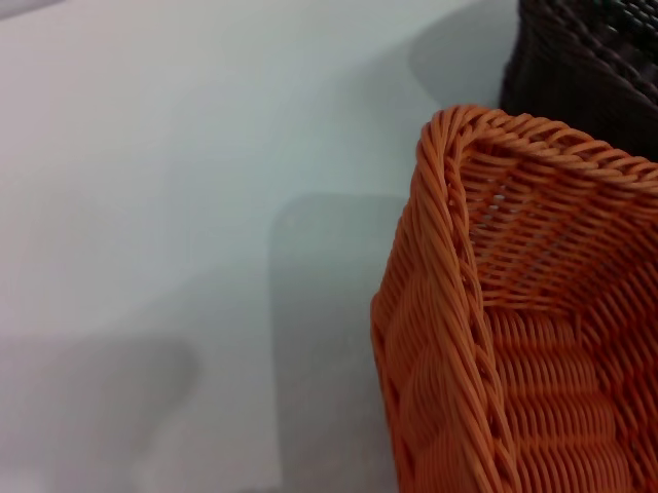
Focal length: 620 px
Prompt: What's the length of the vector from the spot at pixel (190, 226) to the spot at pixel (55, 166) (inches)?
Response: 2.9in

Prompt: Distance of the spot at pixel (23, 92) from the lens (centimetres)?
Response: 33.3cm

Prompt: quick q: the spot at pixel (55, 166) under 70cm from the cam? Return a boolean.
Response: True

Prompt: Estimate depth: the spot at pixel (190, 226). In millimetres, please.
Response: 319mm

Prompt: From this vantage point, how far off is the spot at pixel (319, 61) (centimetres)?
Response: 40.2cm

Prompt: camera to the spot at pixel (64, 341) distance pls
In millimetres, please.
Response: 277mm

